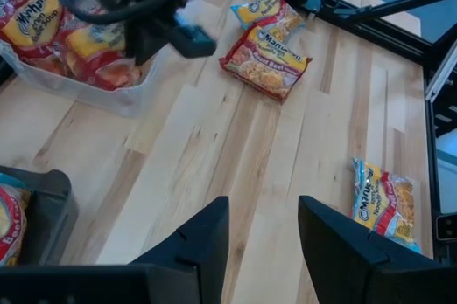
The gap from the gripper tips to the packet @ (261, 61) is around 44 cm.
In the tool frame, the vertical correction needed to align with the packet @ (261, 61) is 5 cm up.
